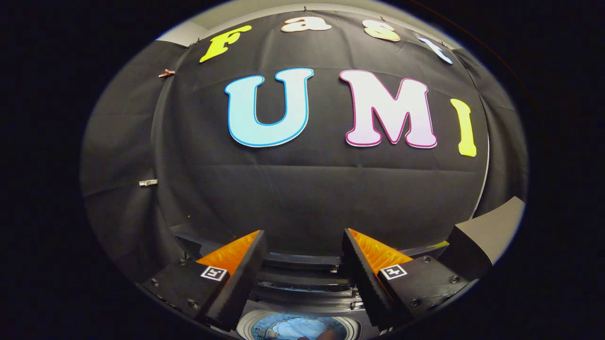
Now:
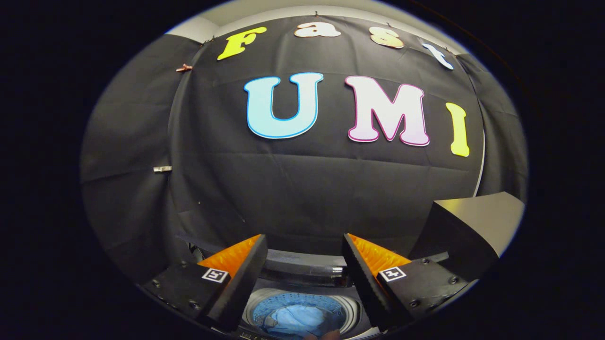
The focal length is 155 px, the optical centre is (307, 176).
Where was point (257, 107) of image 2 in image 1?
[240, 111]
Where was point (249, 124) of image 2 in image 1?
[232, 132]
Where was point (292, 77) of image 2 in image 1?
[277, 75]
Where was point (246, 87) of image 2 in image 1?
[226, 89]
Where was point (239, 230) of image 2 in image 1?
hidden
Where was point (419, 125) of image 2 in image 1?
[426, 125]
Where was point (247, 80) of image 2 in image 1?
[228, 81]
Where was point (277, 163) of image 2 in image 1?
[265, 175]
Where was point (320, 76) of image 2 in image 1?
[310, 72]
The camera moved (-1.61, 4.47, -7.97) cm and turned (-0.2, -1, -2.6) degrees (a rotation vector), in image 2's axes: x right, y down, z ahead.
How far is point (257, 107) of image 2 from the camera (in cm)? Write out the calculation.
In image 1: (240, 111)
Lens distortion: too large to triangulate
Depth ≈ 55.3 cm
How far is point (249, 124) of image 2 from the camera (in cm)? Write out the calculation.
In image 1: (232, 132)
Lens distortion: too large to triangulate
Depth ≈ 56.9 cm
